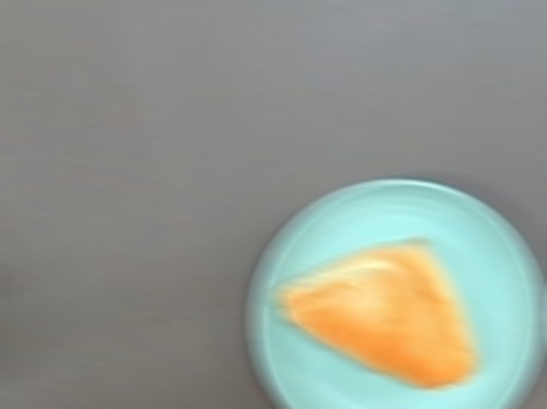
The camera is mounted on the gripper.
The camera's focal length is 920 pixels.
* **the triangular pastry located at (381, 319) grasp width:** 99 millimeters
